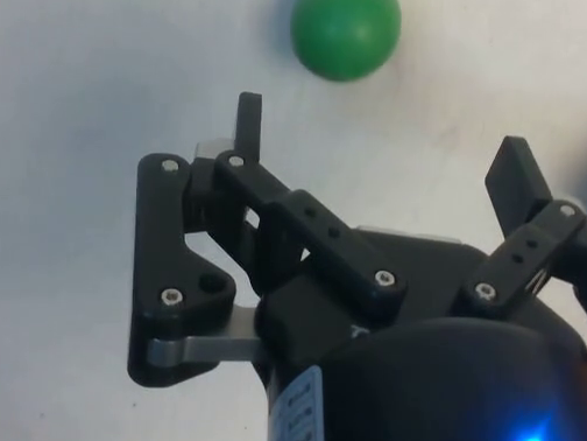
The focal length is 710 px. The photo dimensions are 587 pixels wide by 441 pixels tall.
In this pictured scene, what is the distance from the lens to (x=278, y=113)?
337mm

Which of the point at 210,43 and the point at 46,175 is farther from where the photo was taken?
the point at 46,175

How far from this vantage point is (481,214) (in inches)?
14.91

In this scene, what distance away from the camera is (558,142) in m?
0.346

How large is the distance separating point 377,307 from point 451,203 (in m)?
0.250

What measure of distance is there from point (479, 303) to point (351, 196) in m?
0.240

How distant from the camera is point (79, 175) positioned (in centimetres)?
36.5

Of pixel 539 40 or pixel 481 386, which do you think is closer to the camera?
pixel 481 386

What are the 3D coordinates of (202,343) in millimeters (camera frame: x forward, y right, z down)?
(142, -18, 25)

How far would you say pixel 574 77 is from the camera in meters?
0.322

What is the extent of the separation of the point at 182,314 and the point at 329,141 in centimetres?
22.2

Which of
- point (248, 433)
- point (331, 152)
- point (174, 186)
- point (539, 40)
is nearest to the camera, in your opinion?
point (174, 186)

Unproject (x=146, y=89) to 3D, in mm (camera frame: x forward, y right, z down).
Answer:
(329, -68, -61)

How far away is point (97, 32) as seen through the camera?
0.310 metres

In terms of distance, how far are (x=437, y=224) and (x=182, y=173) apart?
235 mm

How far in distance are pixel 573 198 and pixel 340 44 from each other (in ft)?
0.569

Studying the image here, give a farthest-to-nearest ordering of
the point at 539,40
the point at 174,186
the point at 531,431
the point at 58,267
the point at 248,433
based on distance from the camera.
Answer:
the point at 248,433
the point at 58,267
the point at 539,40
the point at 174,186
the point at 531,431

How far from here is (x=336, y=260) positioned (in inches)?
5.56

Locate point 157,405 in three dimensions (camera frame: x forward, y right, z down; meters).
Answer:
(0.507, -0.097, 0.132)

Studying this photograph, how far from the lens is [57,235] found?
15.48 inches

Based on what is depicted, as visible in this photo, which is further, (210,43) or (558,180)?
(558,180)

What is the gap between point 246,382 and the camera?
487mm

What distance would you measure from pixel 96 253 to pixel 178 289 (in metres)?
0.277
